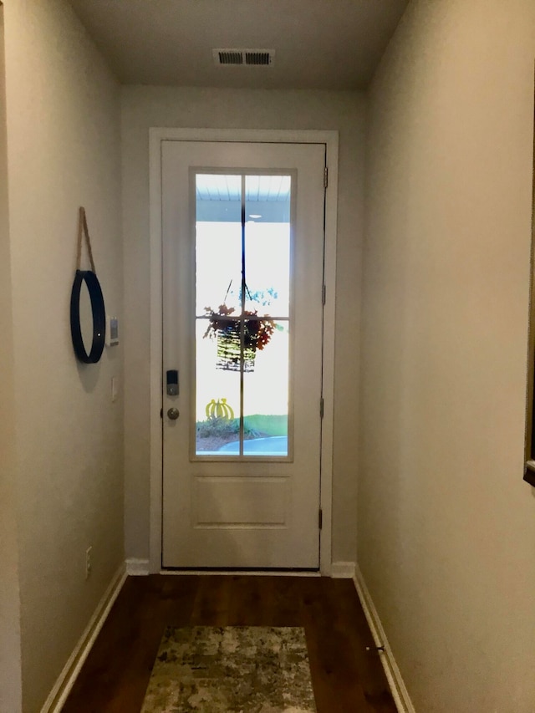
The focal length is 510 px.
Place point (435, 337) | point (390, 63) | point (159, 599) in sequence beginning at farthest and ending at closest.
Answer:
point (159, 599) → point (390, 63) → point (435, 337)

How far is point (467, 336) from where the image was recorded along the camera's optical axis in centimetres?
126

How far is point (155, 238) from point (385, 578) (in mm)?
1875

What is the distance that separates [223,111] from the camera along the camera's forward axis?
2.50 meters

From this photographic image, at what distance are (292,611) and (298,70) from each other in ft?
8.14

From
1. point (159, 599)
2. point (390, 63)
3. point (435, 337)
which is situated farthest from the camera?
point (159, 599)

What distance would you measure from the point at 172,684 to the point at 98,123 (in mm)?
2261

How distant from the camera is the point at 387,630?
199cm

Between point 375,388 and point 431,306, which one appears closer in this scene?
point 431,306

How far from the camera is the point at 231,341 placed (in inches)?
102

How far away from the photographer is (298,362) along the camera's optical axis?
260cm

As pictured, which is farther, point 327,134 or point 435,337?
point 327,134

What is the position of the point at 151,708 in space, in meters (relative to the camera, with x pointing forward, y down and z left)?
(1.75, 1.22, 0.40)

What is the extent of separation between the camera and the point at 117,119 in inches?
96.2

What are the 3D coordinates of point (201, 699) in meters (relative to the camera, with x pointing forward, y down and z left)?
(1.80, 1.22, 0.24)

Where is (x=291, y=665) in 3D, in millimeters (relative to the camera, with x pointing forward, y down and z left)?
(1974, 1207, -93)

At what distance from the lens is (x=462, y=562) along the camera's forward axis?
1.27 meters

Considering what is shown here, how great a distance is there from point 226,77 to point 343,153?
0.67 metres

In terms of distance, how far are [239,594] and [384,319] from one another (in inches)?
59.2

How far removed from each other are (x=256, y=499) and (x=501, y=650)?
1.69 meters

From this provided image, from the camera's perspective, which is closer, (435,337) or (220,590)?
(435,337)

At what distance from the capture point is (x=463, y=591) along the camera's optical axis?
1.26 metres

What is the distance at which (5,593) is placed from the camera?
1487 millimetres
